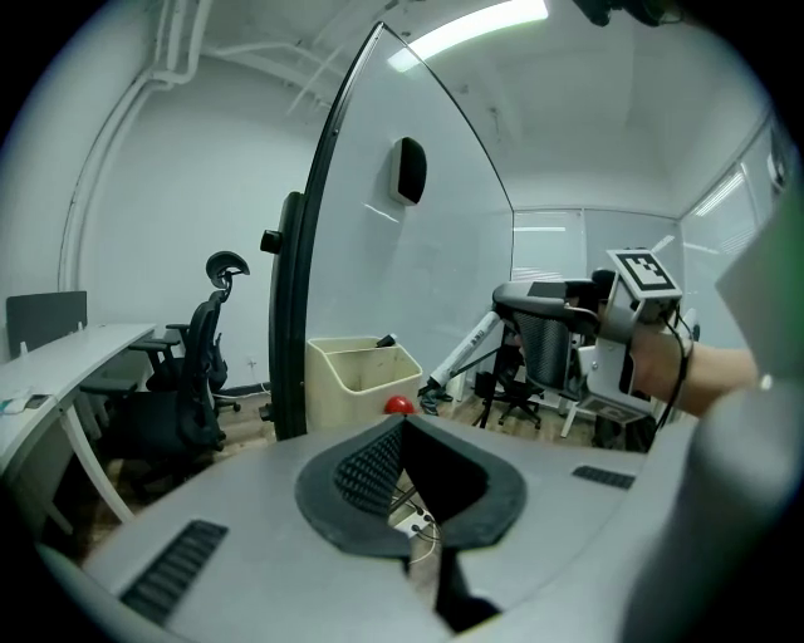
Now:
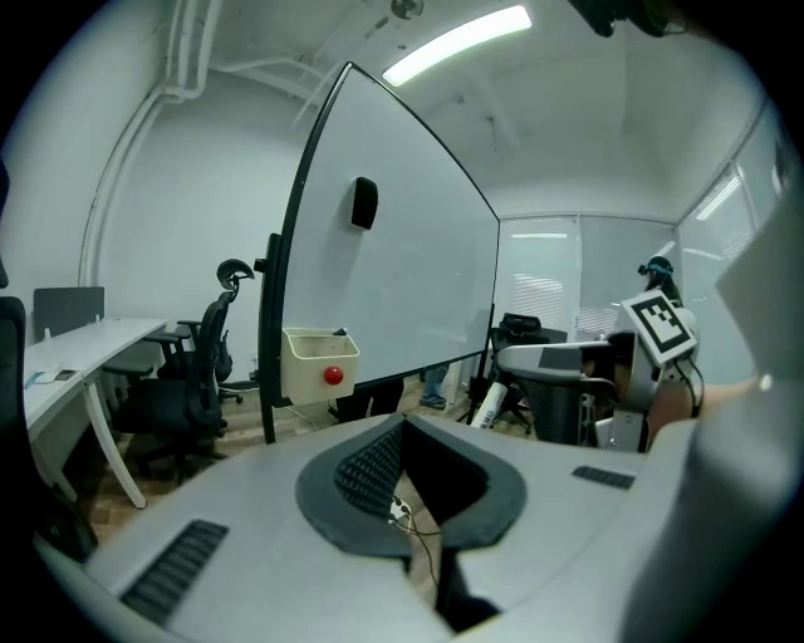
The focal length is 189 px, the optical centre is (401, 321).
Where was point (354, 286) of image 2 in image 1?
[396, 278]
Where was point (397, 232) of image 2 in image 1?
[437, 214]
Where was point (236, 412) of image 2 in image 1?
[234, 421]
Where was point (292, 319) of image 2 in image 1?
[319, 324]
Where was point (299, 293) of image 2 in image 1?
[329, 285]
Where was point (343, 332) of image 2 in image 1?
[391, 340]
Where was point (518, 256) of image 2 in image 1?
[522, 250]
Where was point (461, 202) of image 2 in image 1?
[487, 189]
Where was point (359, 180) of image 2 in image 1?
[405, 140]
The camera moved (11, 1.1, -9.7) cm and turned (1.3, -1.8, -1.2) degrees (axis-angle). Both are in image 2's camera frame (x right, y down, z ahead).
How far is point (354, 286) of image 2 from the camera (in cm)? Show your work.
Same point in image 1: (396, 278)
Lens distortion: small
With the camera's turn undone = (396, 278) rotated by (-1.3, 1.8, 1.2) degrees = (403, 282)
Shift in x = 403 - 354 = 49 px
Pixels from centre = 403 - 401 = 2 px
Depth = (focal length * move right - pixels from centre * move ahead) / shift = (189 * 11 - 2 * (-9.7)) / 49 = (2079 - (-19.4)) / 49 = 2098.4 / 49 = 42.8 cm
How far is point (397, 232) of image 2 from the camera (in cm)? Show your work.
Same point in image 1: (437, 214)
Lens distortion: too large to triangulate
Depth: about 48.9 cm
